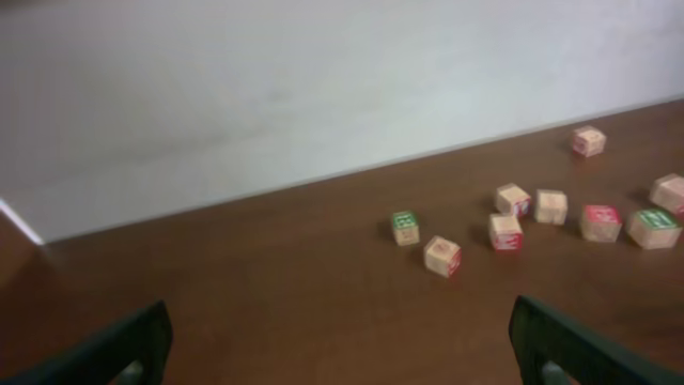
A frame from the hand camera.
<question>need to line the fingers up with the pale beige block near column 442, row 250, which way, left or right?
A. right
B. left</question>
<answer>A</answer>
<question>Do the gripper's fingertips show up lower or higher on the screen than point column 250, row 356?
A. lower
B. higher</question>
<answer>B</answer>
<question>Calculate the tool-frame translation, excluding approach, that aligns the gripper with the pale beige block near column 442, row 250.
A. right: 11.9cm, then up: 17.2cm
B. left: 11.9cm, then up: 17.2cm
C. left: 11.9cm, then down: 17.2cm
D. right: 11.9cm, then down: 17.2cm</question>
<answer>D</answer>
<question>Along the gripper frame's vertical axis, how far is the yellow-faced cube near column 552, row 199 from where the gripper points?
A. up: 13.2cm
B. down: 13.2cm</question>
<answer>B</answer>
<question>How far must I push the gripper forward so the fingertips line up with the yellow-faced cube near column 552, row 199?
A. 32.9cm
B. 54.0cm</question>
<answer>A</answer>
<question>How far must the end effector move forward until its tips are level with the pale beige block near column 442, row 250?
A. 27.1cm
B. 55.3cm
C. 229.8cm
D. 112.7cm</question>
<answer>A</answer>
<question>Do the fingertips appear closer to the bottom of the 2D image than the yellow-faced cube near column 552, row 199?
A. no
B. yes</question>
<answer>B</answer>
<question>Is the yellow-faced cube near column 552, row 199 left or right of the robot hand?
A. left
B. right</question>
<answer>B</answer>
